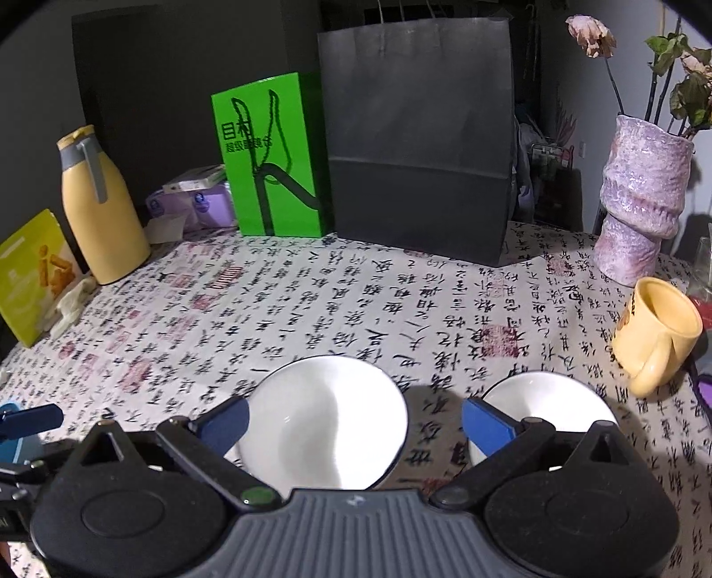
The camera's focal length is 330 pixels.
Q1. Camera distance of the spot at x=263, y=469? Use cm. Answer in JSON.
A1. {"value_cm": 19.6}

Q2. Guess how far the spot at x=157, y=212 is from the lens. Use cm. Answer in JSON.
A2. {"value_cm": 62.1}

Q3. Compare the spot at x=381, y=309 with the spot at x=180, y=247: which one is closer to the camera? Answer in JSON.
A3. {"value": "spot at x=381, y=309"}

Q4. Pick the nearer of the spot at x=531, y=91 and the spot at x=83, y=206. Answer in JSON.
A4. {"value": "spot at x=83, y=206"}

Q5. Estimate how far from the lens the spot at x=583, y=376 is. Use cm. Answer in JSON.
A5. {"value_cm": 27.4}

